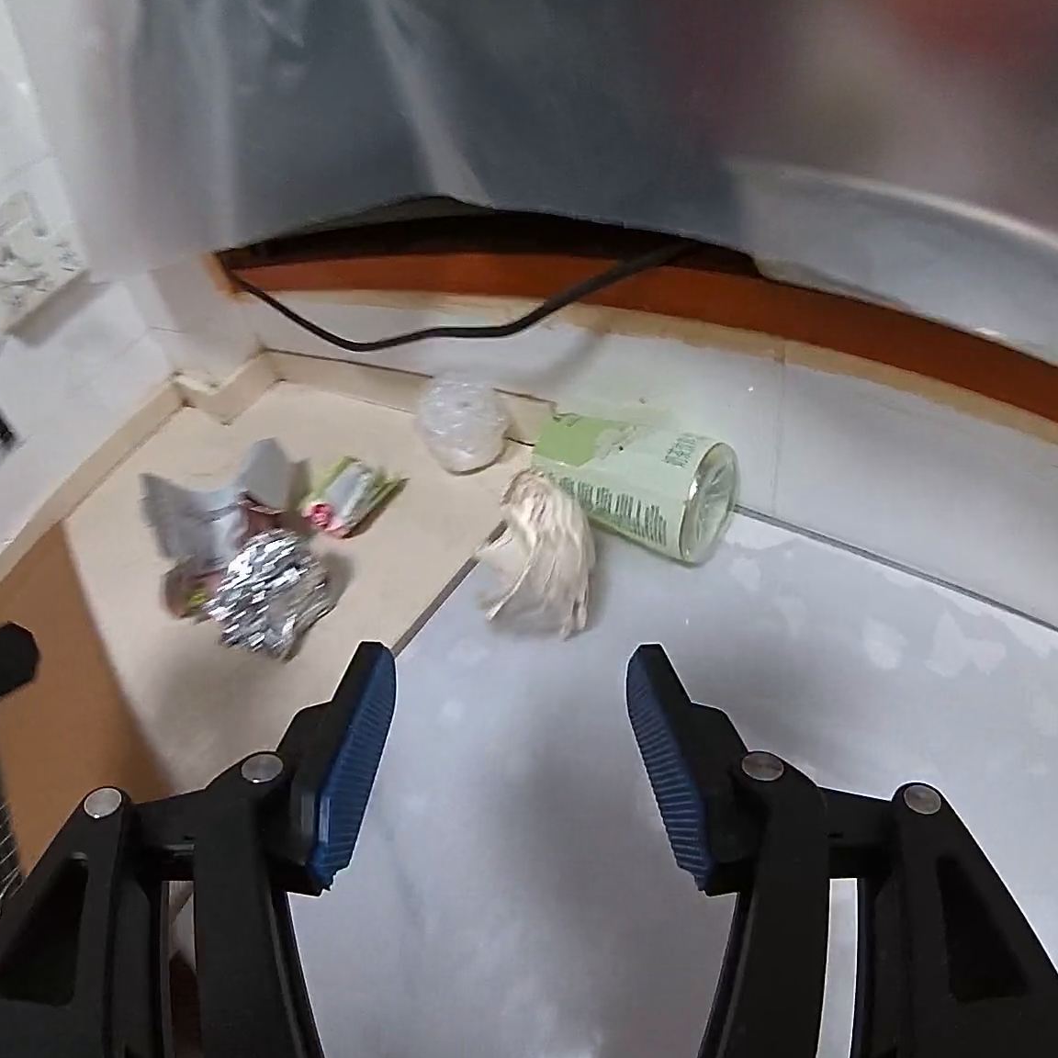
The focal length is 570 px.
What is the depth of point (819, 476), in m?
0.279
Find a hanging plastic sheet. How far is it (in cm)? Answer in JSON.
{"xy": [669, 75], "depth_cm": 15.3}
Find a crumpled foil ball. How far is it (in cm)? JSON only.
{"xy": [270, 594], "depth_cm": 31.8}
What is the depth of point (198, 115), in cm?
25.2
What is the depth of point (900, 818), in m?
0.061
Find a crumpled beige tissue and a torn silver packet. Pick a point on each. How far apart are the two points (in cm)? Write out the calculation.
Crumpled beige tissue: pixel (545, 571), depth ≈ 26.5 cm
Torn silver packet: pixel (201, 525), depth ≈ 42.0 cm
Gap across the image ≈ 27.1 cm
Depth gap = 42.0 - 26.5 = 15.5 cm
Total distance = sqrt(gap across the image^2 + depth gap^2) = sqrt(27.1^2 + 15.5^2) = 31.2 cm
